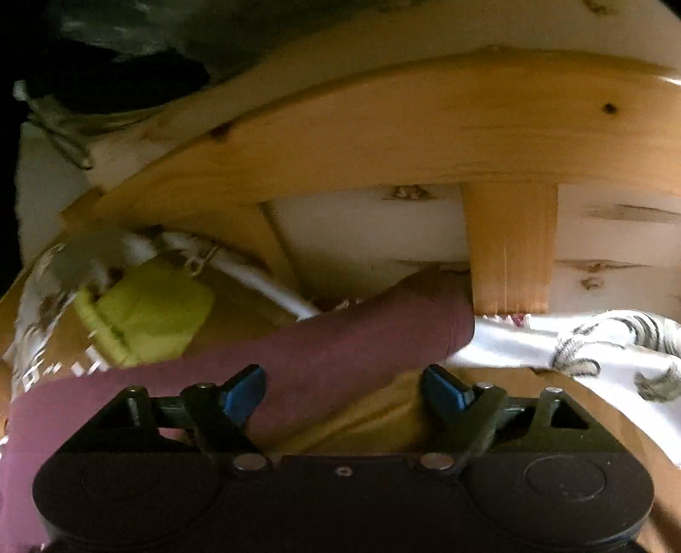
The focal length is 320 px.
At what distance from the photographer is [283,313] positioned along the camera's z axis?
196 mm

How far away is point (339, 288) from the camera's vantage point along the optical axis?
22.5cm

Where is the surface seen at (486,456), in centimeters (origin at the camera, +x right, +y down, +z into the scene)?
(2.8, 3.3, 5.4)

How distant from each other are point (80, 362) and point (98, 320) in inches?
1.25

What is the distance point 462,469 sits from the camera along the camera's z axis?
0.052 metres

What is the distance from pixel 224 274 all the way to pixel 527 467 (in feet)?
0.672

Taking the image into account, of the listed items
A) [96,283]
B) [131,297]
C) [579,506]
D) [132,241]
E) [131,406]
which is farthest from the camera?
[132,241]

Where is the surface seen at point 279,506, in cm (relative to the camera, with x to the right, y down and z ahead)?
(-1.1, 3.5, 4.3)

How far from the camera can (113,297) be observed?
0.593 feet

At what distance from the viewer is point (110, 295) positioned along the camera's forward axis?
0.183 meters

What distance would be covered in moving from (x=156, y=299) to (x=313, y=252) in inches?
4.47

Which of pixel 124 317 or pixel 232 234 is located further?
pixel 232 234

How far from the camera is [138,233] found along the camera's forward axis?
257mm

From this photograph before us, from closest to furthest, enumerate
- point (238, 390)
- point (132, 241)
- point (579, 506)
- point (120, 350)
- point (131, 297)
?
point (579, 506) < point (238, 390) < point (120, 350) < point (131, 297) < point (132, 241)

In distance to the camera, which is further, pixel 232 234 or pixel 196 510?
pixel 232 234

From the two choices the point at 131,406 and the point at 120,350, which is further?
the point at 120,350

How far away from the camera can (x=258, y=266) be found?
0.215 m

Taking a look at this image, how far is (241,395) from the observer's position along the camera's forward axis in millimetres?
105

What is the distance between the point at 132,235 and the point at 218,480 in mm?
292

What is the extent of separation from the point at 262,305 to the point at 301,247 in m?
0.047

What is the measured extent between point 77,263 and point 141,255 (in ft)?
0.248

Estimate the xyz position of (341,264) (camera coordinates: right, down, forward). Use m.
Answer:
(-0.003, -0.019, 0.209)

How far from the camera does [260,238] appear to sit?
8.22 inches
